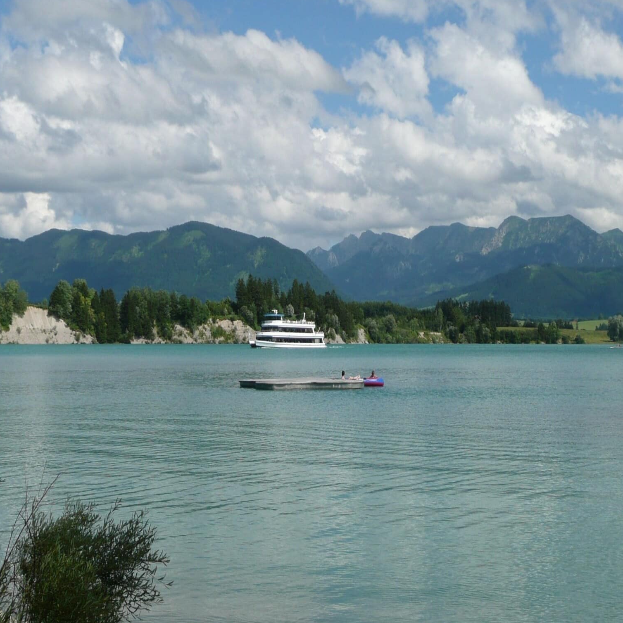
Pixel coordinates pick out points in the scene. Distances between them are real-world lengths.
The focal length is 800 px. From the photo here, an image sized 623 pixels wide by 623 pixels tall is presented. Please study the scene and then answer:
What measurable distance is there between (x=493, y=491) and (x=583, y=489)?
4240 millimetres

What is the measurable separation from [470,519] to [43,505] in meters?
14.9

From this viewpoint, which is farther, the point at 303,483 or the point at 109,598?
the point at 303,483

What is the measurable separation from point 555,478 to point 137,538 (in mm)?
25504

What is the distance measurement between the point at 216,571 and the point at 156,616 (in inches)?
148

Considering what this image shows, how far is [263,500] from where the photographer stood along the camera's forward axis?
30.7m

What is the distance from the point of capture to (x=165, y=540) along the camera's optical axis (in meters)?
23.9

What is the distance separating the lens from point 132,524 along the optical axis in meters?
14.6

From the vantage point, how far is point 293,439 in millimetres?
50559

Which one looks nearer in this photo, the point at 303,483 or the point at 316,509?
the point at 316,509

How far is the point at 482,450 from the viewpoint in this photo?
4537 centimetres

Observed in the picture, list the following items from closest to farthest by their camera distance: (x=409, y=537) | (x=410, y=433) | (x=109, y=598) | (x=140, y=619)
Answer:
1. (x=109, y=598)
2. (x=140, y=619)
3. (x=409, y=537)
4. (x=410, y=433)

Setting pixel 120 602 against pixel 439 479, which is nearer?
pixel 120 602

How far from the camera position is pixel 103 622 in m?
11.8

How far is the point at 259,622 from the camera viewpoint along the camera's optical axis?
17.1 meters

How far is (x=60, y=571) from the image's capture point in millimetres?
11186

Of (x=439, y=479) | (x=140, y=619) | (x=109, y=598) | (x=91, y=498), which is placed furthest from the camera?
(x=439, y=479)

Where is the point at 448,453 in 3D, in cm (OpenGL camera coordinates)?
(757, -788, -4385)

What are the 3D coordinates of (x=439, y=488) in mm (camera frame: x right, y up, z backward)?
(5332, -7410, -32963)

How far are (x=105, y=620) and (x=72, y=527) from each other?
1907 mm

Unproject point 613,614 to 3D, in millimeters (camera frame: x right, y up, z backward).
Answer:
(6843, -6888, -17722)

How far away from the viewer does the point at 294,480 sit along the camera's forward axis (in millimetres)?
35673

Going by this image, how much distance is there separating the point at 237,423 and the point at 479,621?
4406 centimetres
